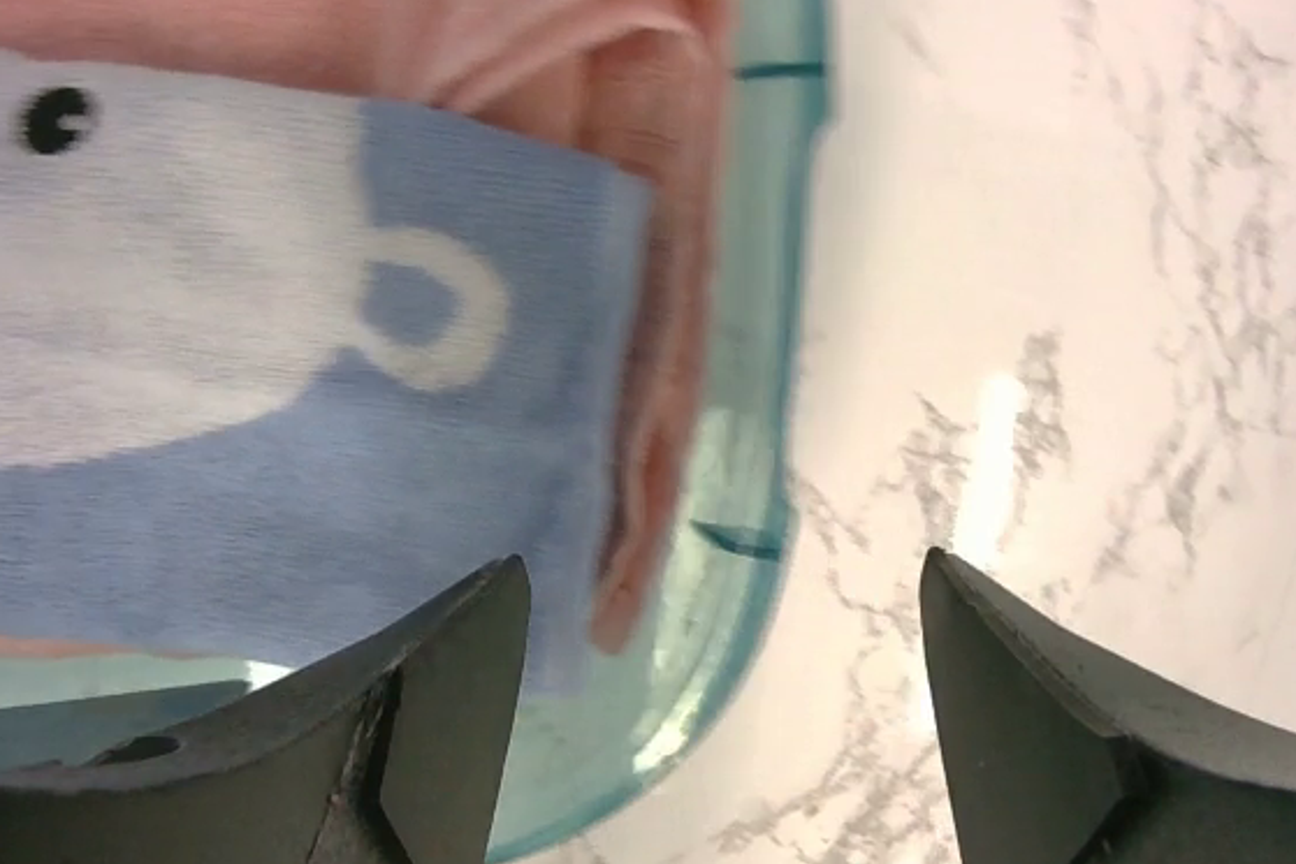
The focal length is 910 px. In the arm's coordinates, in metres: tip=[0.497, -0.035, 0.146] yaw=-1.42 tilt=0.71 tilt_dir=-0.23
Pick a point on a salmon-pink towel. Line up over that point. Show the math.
Salmon-pink towel: at (559, 24)
Where the gripper would land: (640, 486)
Error right in the picture ≈ -0.015 m
Error up in the picture ≈ 0.093 m
Picture right, in the arm's axes = (cos(yaw), sin(yaw)) = (cos(-1.42), sin(-1.42)) = (0.150, -0.989)
Picture up, in the arm's axes = (-sin(yaw), cos(yaw)) = (0.989, 0.150)
Move = error right * picture right + error up * picture up = -0.015 * (0.150, -0.989) + 0.093 * (0.989, 0.150) = (0.090, 0.029) m
Target = tip + move = (0.497, -0.035) + (0.090, 0.029) = (0.587, -0.006) m
Length of the move = sqrt(0.090^2 + 0.029^2) = 0.095 m
Lined up before the move (within 0.02 m)? 0.095 >= 0.02, so no
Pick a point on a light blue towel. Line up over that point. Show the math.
Light blue towel: at (302, 337)
Where the gripper would land: (640, 486)
Error right in the picture ≈ -0.067 m
Error up in the picture ≈ 0.036 m
Picture right, in the arm's axes = (cos(yaw), sin(yaw)) = (cos(-1.42), sin(-1.42)) = (0.150, -0.989)
Picture up, in the arm's axes = (-sin(yaw), cos(yaw)) = (0.989, 0.150)
Move = error right * picture right + error up * picture up = -0.067 * (0.150, -0.989) + 0.036 * (0.989, 0.150) = (0.026, 0.072) m
Target = tip + move = (0.497, -0.035) + (0.026, 0.072) = (0.523, 0.037) m
Length of the move = sqrt(0.026^2 + 0.072^2) = 0.077 m
Lined up before the move (within 0.02 m)? 0.077 >= 0.02, so no
